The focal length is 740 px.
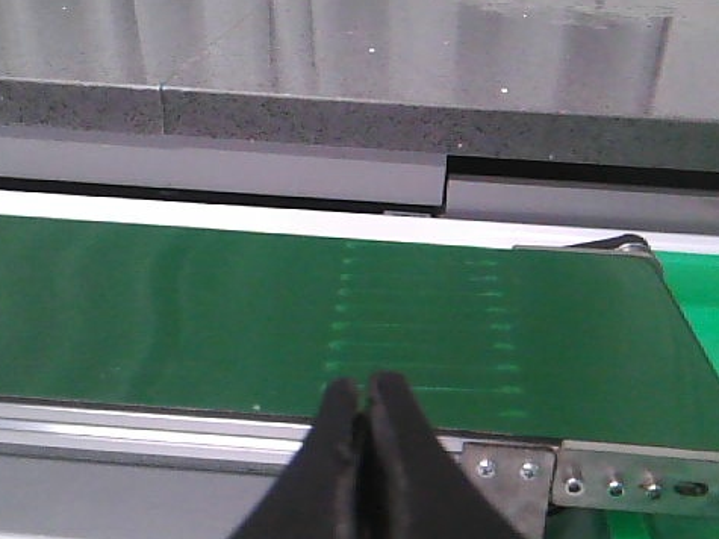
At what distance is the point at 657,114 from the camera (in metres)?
0.54

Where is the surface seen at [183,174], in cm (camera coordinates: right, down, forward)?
(-14.2, -7.7, 60.2)

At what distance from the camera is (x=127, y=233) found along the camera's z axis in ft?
1.33

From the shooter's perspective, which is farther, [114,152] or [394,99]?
[114,152]

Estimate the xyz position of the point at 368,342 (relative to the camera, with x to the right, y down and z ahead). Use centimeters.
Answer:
(0.4, 3.2, 32.7)

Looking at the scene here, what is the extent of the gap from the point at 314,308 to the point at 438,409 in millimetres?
86

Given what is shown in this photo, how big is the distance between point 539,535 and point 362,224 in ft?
1.07

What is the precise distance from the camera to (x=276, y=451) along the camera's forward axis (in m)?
0.29

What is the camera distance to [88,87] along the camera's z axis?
55.5 centimetres

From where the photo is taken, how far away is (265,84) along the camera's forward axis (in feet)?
1.88

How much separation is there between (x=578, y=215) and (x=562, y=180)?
32 mm

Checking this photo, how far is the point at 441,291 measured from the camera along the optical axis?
36.4cm

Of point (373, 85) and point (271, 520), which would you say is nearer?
point (271, 520)

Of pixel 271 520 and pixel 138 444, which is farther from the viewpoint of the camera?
pixel 138 444

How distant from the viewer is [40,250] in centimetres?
38.6

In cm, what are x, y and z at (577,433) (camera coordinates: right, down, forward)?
(8.0, 6.0, 28.0)

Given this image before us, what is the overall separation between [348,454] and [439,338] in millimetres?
244

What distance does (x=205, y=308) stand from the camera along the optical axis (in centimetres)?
34.5

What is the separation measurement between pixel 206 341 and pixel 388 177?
29.9 centimetres

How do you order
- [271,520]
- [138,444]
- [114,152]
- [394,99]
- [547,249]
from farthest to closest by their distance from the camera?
1. [114,152]
2. [394,99]
3. [547,249]
4. [138,444]
5. [271,520]

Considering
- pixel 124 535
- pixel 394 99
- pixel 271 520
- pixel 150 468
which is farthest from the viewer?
pixel 394 99

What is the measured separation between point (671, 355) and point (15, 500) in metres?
0.29

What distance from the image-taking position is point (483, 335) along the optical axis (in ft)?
1.09
